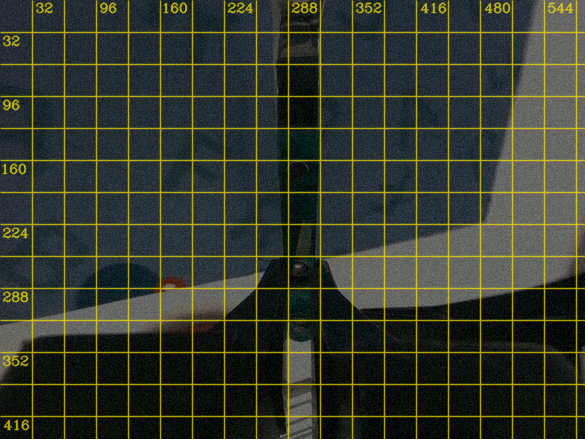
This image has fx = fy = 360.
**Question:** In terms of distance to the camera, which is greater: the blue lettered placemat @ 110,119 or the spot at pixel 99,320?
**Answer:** the spot at pixel 99,320

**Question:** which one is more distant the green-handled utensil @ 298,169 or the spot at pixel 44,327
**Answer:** the spot at pixel 44,327

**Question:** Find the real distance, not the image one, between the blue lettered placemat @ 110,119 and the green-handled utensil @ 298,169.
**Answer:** about 20.3 cm

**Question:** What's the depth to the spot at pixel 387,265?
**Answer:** about 42.0 cm

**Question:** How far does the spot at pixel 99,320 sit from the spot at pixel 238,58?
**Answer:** about 24.7 cm

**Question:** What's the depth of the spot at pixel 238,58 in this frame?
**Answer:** about 26.5 cm

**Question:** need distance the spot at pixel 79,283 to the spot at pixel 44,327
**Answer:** about 4.9 cm

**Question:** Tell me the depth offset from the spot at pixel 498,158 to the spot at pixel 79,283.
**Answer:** about -13.8 cm

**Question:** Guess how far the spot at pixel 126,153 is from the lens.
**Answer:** about 26.1 cm

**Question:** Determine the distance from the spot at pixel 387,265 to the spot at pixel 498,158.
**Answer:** about 18.5 cm

